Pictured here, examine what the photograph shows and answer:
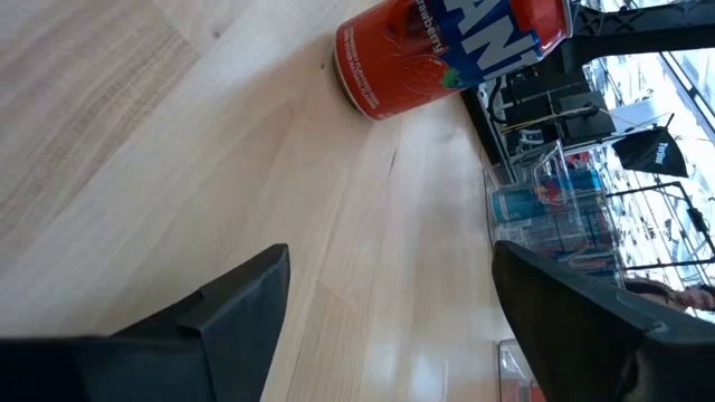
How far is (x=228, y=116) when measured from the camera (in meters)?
0.13

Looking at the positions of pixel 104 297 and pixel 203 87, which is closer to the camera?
pixel 104 297

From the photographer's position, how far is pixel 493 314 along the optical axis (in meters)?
0.42

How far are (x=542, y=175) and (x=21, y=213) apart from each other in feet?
1.80

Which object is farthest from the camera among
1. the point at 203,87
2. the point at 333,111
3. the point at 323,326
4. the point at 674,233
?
the point at 674,233

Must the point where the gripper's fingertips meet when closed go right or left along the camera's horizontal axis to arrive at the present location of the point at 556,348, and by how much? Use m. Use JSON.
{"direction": "right", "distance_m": 0.034}

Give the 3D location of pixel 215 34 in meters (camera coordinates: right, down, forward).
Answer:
(-0.049, -0.060, 0.130)

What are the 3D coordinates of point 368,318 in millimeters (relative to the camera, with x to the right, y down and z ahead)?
(8, 60, 185)

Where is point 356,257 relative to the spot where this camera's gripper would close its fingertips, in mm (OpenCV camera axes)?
(-8, 11, 79)

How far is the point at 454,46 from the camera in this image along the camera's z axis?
18.3 centimetres

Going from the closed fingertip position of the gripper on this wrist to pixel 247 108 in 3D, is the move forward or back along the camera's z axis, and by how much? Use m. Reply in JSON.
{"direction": "forward", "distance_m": 0.029}

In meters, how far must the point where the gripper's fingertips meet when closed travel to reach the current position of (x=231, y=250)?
0.05

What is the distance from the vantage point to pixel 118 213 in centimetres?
9.1

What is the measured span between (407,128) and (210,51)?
0.19 m

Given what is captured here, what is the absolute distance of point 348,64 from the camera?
0.20 meters

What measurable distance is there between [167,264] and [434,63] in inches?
6.30

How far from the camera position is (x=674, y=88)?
3812mm

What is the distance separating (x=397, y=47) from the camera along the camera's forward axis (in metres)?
0.19

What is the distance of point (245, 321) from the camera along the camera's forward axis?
0.07 metres

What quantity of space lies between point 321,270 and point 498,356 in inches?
13.05

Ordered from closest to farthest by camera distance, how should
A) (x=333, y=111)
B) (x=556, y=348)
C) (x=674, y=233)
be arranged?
(x=556, y=348)
(x=333, y=111)
(x=674, y=233)

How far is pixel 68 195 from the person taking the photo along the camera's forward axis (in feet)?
0.27

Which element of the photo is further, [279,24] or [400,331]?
[400,331]

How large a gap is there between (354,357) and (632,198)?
4.56 meters

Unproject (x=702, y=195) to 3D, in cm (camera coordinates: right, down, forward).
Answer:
(338.5, -4.9, 348.8)

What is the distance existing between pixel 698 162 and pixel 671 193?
0.40 metres

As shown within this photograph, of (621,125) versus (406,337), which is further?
(621,125)
